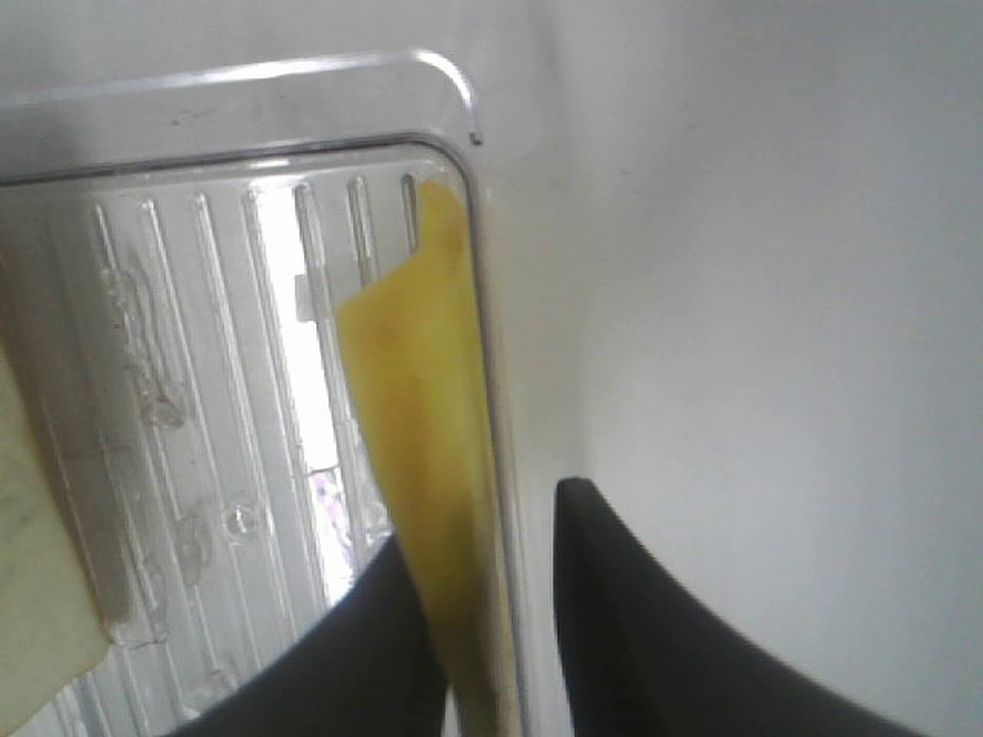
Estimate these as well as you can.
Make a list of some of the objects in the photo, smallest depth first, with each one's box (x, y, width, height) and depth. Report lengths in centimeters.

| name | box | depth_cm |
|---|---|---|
| yellow sponge | [0, 345, 108, 390] | 16.7 |
| clear plastic tray | [0, 51, 481, 686] | 17.1 |

